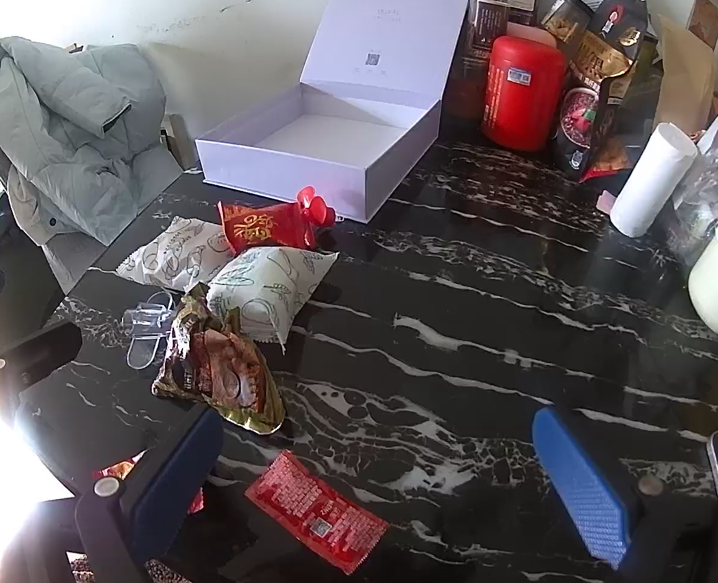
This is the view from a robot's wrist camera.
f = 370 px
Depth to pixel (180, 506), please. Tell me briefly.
Maybe 7 cm.
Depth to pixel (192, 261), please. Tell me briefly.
Maybe 27 cm.
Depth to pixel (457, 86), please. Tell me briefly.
Maybe 47 cm.
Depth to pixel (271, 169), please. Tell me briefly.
Maybe 36 cm.
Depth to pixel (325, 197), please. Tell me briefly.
Maybe 35 cm.
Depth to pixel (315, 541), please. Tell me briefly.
Maybe 17 cm.
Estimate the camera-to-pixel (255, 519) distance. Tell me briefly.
Maybe 18 cm.
